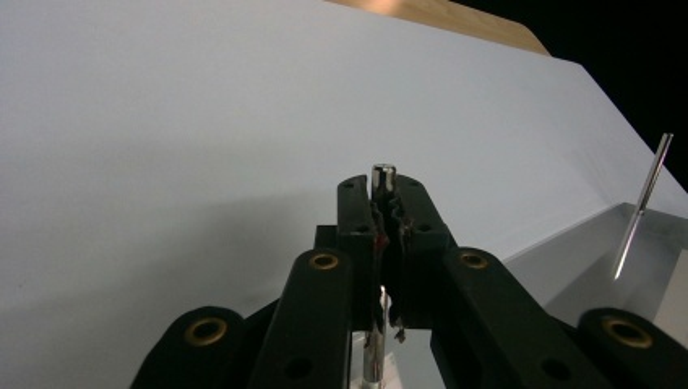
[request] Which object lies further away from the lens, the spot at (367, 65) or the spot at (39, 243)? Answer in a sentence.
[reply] The spot at (367, 65) is the farther one.
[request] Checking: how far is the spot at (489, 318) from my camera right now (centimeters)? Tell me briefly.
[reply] 5.9 cm.
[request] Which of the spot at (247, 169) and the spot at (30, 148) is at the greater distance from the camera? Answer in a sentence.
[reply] The spot at (247, 169) is the farther one.
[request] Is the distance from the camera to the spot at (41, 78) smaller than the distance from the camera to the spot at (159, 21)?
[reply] yes
